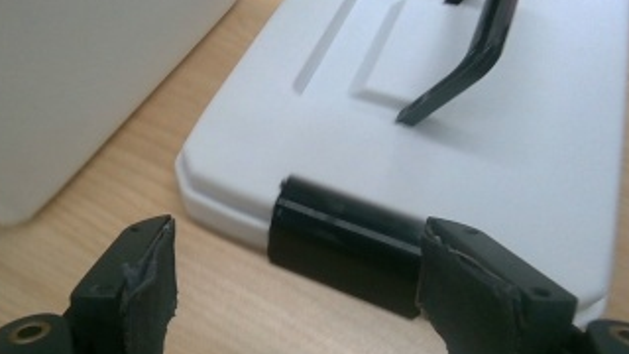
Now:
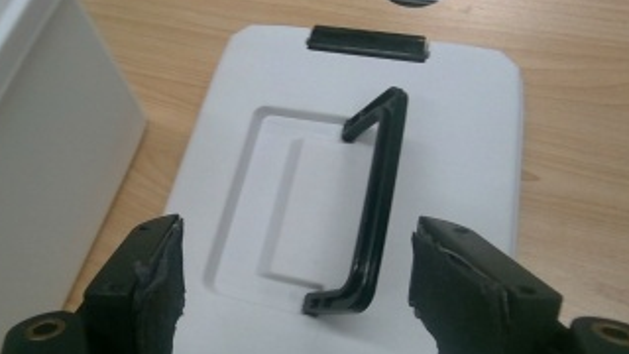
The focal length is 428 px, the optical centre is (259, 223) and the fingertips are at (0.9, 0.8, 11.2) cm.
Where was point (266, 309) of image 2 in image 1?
[356, 117]
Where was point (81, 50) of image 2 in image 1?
out of view
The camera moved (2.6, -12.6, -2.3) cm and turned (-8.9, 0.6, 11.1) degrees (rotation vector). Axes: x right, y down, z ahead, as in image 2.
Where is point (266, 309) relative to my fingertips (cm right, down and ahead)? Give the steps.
Same point in image 1: (356, 117)
Lens distortion: small
Corrected for the turn = (356, 117) rotated by (8.9, -0.6, -11.1) degrees = (327, 26)
Shift in y = 26 - 309 = -283 px
Pixels from centre = 26 - 223 = -197 px
Depth = (focal length * move down - pixels from centre * move ahead) / shift = (428 * (-12.6) - (-197) * (-2.3)) / (-283) = (-5392.8 - 453.1) / (-283) = -5845.9 / (-283) = 20.7 cm
Right of the camera = (x - centre x) * depth / focal length = (266 - 259) * 20.7 / 428 = 0.3 cm
Down from the camera = (y - centre y) * depth / focal length = (309 - 223) * 20.7 / 428 = 4.2 cm
From the fingertips = (right, down, depth) - fingertips = (0.3, 4.2, 20.7) - (0.9, 0.8, 11.2) = (-0.6, 3.4, 9.5) cm
Would closing now pinch that exact spot? no
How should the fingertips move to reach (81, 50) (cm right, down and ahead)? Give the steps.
Same point in image 1: out of view, so can't triangulate
Depth ≈ 19.8 cm
Right of the camera = (x - centre x) * depth / focal length = (81 - 259) * 19.8 / 428 = -8.2 cm
Down from the camera = (y - centre y) * depth / focal length = (50 - 223) * 19.8 / 428 = -8.0 cm
From the fingertips = (right, down, depth) - fingertips = (-8.2, -8.0, 19.8) - (0.9, 0.8, 11.2) = (-9.1, -8.8, 8.6) cm
Would closing now pinch that exact spot? no
